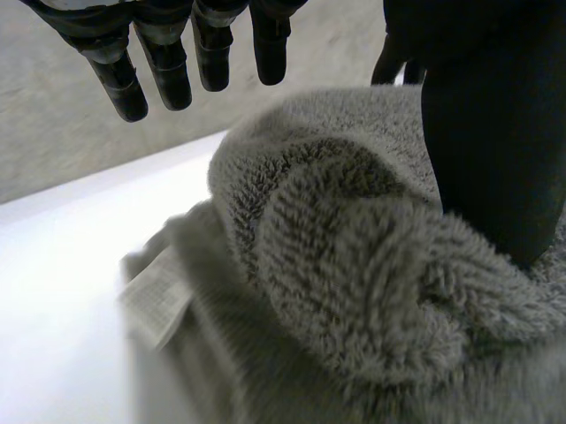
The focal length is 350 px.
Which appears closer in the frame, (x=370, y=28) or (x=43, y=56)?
(x=43, y=56)

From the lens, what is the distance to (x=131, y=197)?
469mm

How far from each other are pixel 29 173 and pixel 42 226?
13.9 centimetres

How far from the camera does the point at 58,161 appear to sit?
1.846ft

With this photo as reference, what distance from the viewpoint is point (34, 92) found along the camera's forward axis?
1.712 feet

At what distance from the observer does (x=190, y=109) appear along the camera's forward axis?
0.639 meters

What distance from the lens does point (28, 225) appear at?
0.480 metres

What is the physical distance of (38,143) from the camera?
543mm

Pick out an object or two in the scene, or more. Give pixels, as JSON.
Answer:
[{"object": "little white tag", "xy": [156, 296]}]

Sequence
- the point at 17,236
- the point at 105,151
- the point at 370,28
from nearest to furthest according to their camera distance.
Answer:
the point at 17,236, the point at 105,151, the point at 370,28

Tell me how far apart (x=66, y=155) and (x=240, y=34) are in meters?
0.373

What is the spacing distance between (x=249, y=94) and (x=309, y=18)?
0.201 metres

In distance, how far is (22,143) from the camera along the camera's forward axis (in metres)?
0.533

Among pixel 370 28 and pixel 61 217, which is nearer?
pixel 61 217

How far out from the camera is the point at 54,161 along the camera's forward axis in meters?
0.560

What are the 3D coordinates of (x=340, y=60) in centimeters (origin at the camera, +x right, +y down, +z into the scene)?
(12.4, -34.0, 76.1)

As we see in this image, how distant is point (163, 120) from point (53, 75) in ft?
0.564

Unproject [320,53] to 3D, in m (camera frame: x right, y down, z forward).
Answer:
(0.078, -0.343, 0.733)
